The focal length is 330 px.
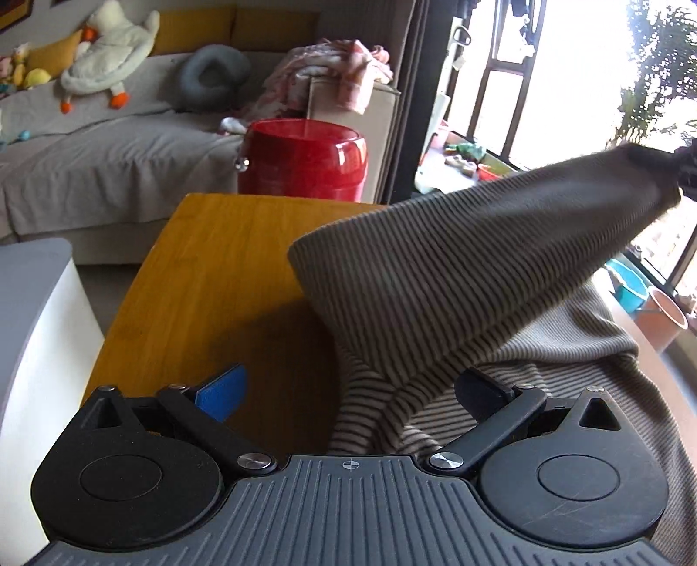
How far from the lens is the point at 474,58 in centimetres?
283.1

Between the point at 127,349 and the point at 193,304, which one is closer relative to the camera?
the point at 127,349

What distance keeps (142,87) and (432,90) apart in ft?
4.126

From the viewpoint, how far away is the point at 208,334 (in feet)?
0.628

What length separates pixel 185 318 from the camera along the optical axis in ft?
0.647

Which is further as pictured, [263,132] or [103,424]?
[263,132]

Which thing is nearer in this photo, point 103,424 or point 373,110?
point 103,424

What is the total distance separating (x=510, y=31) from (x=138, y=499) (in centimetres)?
368.6

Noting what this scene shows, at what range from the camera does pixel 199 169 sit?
74.7 cm

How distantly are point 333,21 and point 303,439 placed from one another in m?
1.675

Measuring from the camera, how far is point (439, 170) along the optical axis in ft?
8.336

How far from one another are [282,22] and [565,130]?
7.324 feet

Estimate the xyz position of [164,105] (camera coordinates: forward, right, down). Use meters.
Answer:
(1.035, -0.759, -0.752)

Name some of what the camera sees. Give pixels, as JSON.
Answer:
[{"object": "garment", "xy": [458, 270]}]

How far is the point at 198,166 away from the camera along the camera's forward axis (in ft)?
2.433

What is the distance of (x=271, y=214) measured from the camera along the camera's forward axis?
323 mm

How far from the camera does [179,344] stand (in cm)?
18.1

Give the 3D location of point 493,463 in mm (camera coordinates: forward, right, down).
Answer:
(58, 31, 38)
